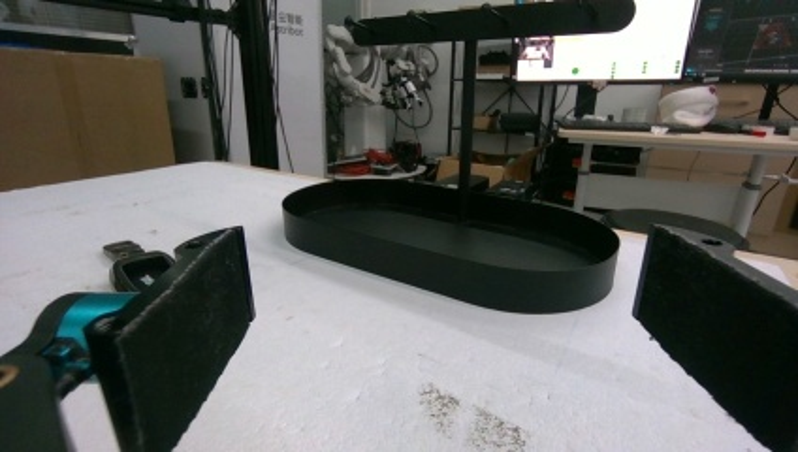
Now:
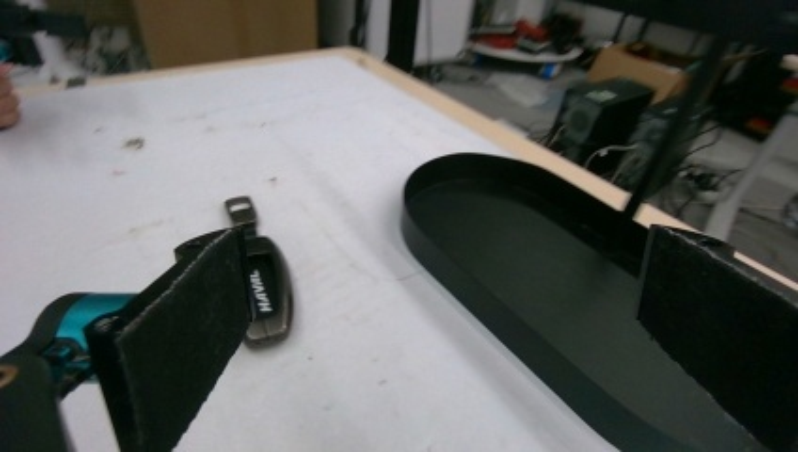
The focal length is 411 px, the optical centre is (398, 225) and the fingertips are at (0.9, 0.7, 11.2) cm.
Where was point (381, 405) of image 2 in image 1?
[291, 330]
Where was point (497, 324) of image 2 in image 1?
[382, 263]
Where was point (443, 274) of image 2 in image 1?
[329, 246]
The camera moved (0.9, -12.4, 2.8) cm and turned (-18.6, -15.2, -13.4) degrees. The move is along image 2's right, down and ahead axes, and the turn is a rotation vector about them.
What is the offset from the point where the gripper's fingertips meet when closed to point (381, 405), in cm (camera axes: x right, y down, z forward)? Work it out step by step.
Same point in image 1: (291, 330)
Lens distortion: small
With the camera's turn undone = (291, 330) rotated by (18.6, 15.2, 13.4) degrees = (399, 180)
Disparity in y = 180 - 405 = -225 px
Pixels from centre = 180 - 225 = -45 px
Depth = (focal length × move down - pixels from centre × move ahead) / disparity = (411 × (-12.4) - (-45) × 2.8) / (-225) = (-5096.4 - (-126)) / (-225) = -4970.4 / (-225) = 22.1 cm
Right of the camera = (x - centre x) × depth / focal length = (381 - 398) × 22.1 / 411 = -0.9 cm
Down from the camera = (y - centre y) × depth / focal length = (405 - 225) × 22.1 / 411 = 9.7 cm
Offset = (right, down, depth) - fingertips = (-0.9, 9.7, 22.1) - (0.9, 0.7, 11.2) = (-1.8, 9.0, 10.9) cm
If I closed now, would that point be between the fingertips? no
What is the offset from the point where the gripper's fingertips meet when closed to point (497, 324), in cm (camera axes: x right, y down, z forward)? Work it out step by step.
Same point in image 1: (382, 263)
Lens distortion: small
With the camera's turn undone = (382, 263) rotated by (18.6, 15.2, 13.4) degrees = (501, 136)
Disparity in y = 136 - 324 = -188 px
Pixels from centre = 136 - 225 = -89 px
Depth = (focal length × move down - pixels from centre × move ahead) / disparity = (411 × (-12.4) - (-89) × 2.8) / (-188) = (-5096.4 - (-249.2)) / (-188) = -4847.2 / (-188) = 25.8 cm
Right of the camera = (x - centre x) × depth / focal length = (497 - 398) × 25.8 / 411 = 6.2 cm
Down from the camera = (y - centre y) × depth / focal length = (324 - 225) × 25.8 / 411 = 6.2 cm
Offset = (right, down, depth) - fingertips = (6.2, 6.2, 25.8) - (0.9, 0.7, 11.2) = (5.3, 5.5, 14.6) cm
If I closed now, would that point be between the fingertips? no
